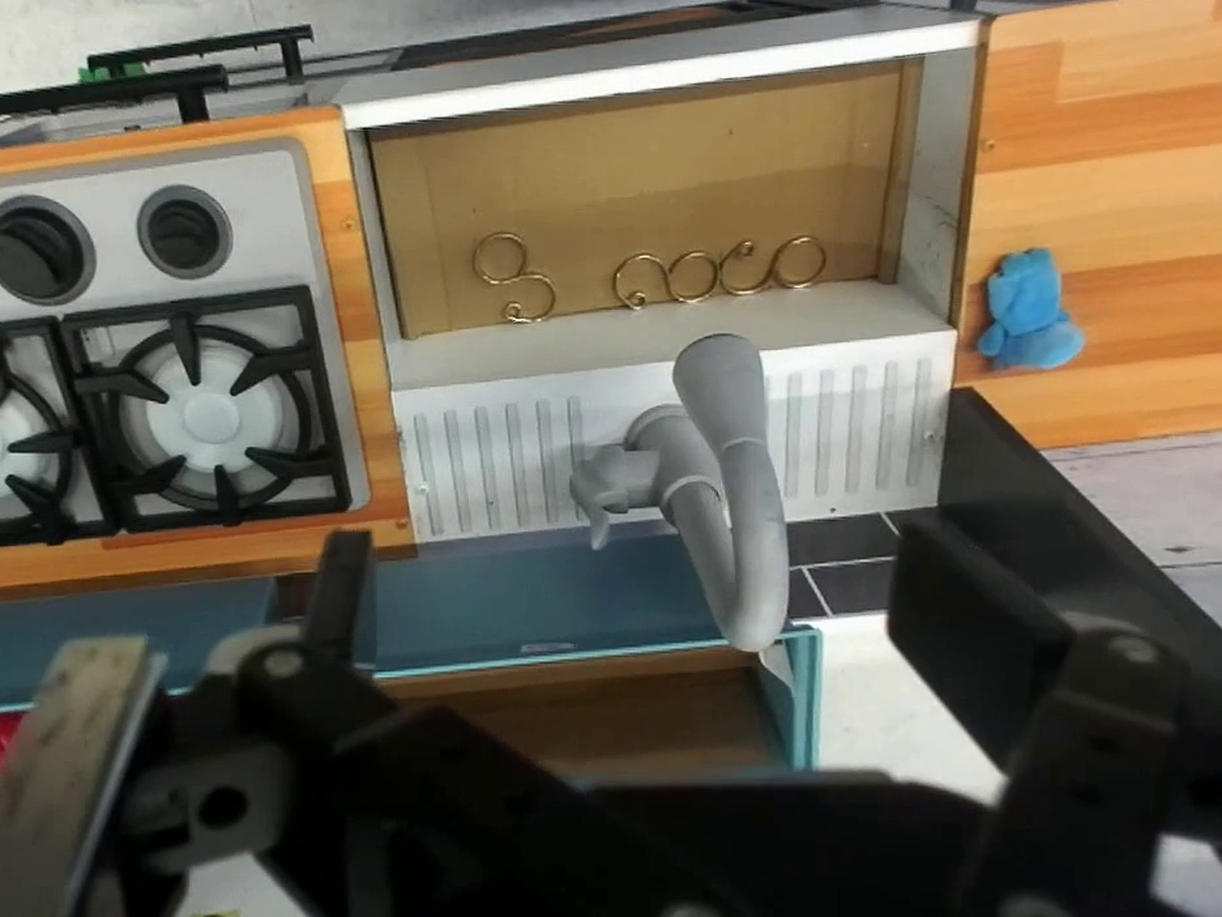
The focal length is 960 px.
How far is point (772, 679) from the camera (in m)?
0.464
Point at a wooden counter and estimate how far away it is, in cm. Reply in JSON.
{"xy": [1187, 271], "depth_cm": 52.3}
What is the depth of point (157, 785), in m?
0.105
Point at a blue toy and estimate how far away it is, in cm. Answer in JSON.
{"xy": [1029, 308], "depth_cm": 51.1}
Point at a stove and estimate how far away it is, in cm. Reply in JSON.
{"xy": [77, 329], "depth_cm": 55.7}
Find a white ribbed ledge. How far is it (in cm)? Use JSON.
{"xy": [861, 439], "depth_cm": 55.7}
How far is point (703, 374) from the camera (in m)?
0.378
